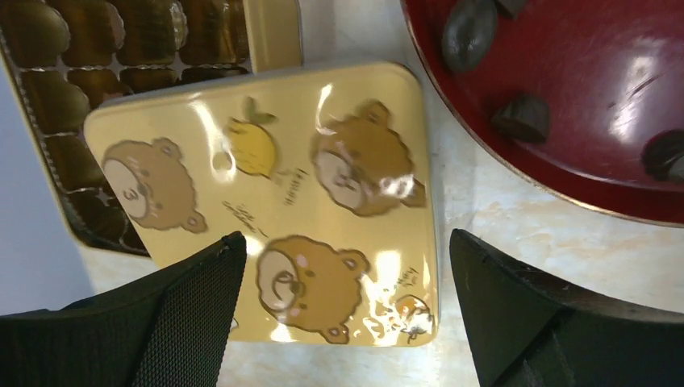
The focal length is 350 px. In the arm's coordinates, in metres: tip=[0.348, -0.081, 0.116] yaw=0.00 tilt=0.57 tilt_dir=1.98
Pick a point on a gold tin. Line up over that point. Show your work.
Gold tin: at (278, 156)
Going straight down, the gripper lands at: (366, 204)
Error right in the image ≈ -0.047 m
Error up in the image ≈ 0.024 m
Image right, in the arm's axes = (cos(yaw), sin(yaw)) = (cos(0.00), sin(0.00)) = (1.000, 0.000)
Image up, in the arm's axes = (-sin(yaw), cos(yaw)) = (0.000, 1.000)
Move = error right × image right + error up × image up = -0.047 × (1.000, 0.000) + 0.024 × (0.000, 1.000) = (-0.047, 0.024) m
Goal = tip + move = (0.348, -0.081) + (-0.047, 0.024) = (0.301, -0.057) m
Distance to move = √((-0.047)² + 0.024²) = 0.053 m
Lined up already (within 0.02 m)? 0.053 ≥ 0.02, so no
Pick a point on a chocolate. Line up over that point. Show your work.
Chocolate: at (473, 18)
Going straight down, the gripper lands at: (366, 204)
Error right in the image ≈ 0.045 m
Error up in the image ≈ 0.091 m
Image right, in the arm's axes = (cos(yaw), sin(yaw)) = (cos(0.00), sin(0.00)) = (1.000, 0.000)
Image up, in the arm's axes = (-sin(yaw), cos(yaw)) = (0.000, 1.000)
Move = error right × image right + error up × image up = 0.045 × (1.000, 0.000) + 0.091 × (0.000, 1.000) = (0.045, 0.091) m
Goal = tip + move = (0.348, -0.081) + (0.045, 0.091) = (0.393, 0.010) m
Distance to move = √(0.045² + 0.091²) = 0.102 m
Lined up already (within 0.02 m)? 0.102 ≥ 0.02, so no
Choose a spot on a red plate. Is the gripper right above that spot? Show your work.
Red plate: at (587, 52)
Going straight down, the gripper lands at: (366, 204)
Error right in the image ≈ 0.104 m
Error up in the image ≈ 0.077 m
Image right, in the arm's axes = (cos(yaw), sin(yaw)) = (cos(0.00), sin(0.00)) = (1.000, 0.000)
Image up, in the arm's axes = (-sin(yaw), cos(yaw)) = (0.000, 1.000)
Move = error right × image right + error up × image up = 0.104 × (1.000, 0.000) + 0.077 × (0.000, 1.000) = (0.104, 0.077) m
Goal = tip + move = (0.348, -0.081) + (0.104, 0.077) = (0.452, -0.004) m
Distance to move = √(0.104² + 0.077²) = 0.129 m
Lined up (within 0.02 m)? 0.129 ≥ 0.02, so no
